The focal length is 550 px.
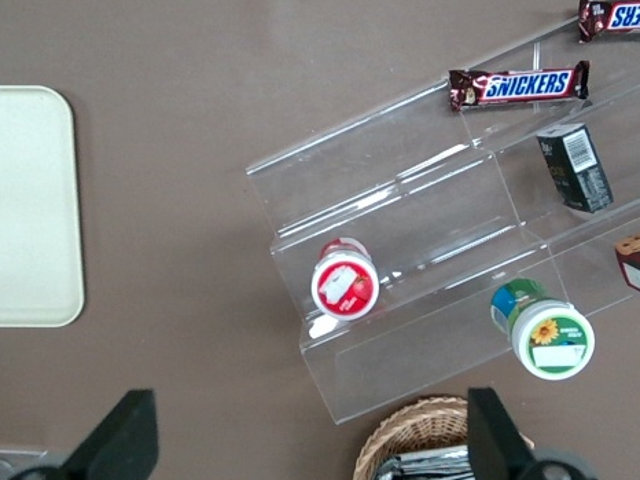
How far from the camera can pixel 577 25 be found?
0.535 meters

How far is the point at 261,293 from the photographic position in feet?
2.006

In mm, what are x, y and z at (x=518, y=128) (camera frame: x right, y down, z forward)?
(206, -115, 549)

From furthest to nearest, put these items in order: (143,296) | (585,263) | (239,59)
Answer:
(143,296), (239,59), (585,263)

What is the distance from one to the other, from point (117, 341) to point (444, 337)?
0.359 m

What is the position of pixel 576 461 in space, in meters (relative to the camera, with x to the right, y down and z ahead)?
(0.289, 0.249, 0.618)

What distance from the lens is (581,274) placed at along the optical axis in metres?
0.511

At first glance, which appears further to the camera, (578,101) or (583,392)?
(583,392)

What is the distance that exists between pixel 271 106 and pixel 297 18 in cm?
9.4

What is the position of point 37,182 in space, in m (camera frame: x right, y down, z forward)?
(-0.299, -0.062, 0.599)

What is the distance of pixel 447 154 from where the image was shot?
563 mm

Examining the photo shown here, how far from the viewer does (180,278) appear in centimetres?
61.0

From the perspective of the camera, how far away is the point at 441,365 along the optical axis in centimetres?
52.3

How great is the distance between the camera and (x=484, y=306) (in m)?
0.502

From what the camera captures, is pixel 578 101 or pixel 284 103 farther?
pixel 284 103

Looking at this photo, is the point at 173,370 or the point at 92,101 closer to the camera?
the point at 92,101

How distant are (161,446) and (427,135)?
0.459m

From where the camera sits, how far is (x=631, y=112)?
0.548 meters

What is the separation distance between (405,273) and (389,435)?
174 mm

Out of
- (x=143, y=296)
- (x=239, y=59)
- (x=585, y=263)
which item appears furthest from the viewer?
(x=143, y=296)

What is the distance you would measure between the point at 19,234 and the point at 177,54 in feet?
0.850

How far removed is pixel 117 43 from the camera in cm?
56.5

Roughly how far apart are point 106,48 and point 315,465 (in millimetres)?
509
